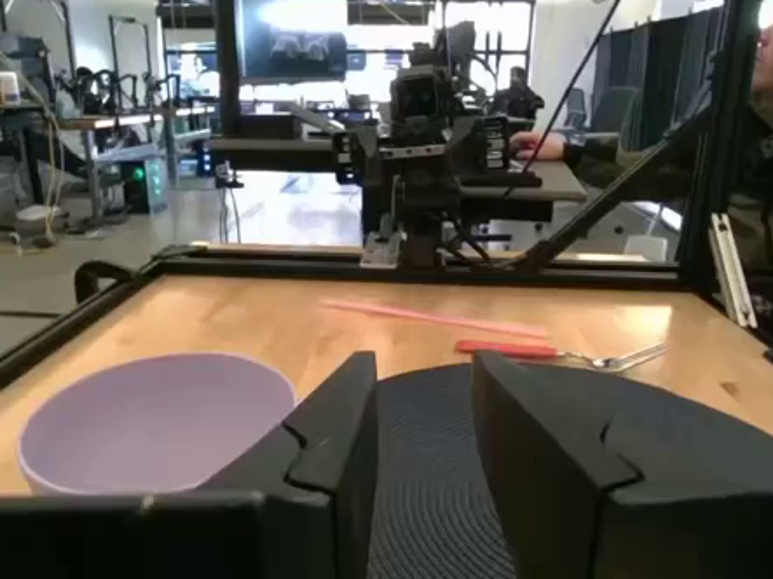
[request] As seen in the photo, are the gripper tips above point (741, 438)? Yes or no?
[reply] yes
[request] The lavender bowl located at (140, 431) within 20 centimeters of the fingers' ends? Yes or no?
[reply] no
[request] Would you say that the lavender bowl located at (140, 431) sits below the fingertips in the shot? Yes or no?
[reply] yes
